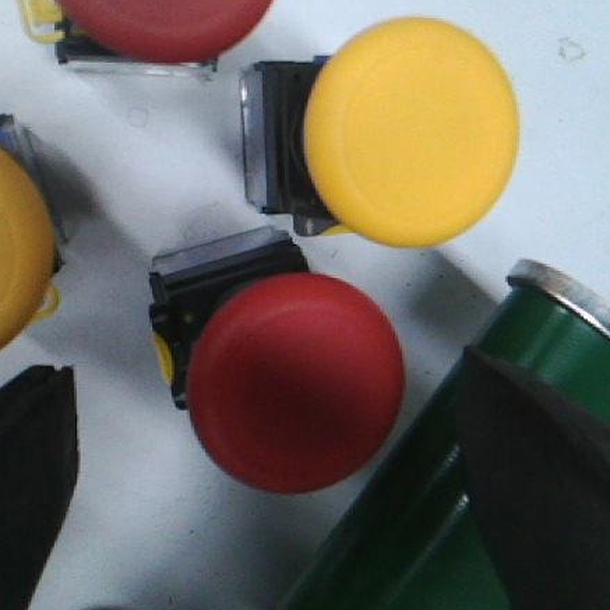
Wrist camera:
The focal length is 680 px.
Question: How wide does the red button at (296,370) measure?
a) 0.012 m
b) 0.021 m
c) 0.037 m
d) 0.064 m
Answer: c

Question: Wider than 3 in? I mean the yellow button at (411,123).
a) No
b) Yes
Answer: a

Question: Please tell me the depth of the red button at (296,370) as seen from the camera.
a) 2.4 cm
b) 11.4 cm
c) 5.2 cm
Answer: b

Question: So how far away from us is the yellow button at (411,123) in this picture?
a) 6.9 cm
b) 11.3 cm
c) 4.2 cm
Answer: b

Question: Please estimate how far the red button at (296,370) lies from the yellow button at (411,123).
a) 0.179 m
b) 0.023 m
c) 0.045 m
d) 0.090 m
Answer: c

